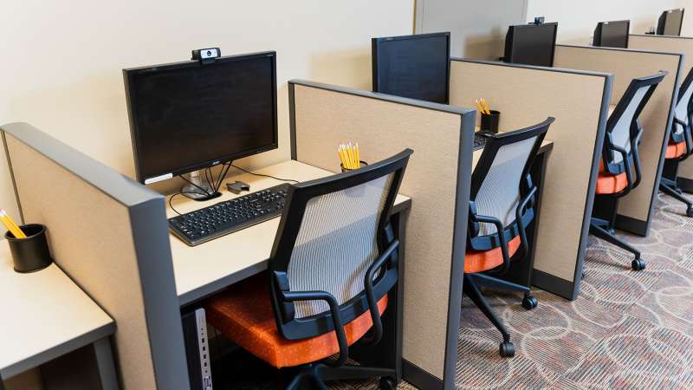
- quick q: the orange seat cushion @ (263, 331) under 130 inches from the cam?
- Yep
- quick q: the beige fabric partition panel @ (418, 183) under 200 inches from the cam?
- Yep
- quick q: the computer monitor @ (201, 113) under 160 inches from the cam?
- Yep
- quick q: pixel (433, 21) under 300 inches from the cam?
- Yep
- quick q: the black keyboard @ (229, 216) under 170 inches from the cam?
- Yep
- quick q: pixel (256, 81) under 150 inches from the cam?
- Yep
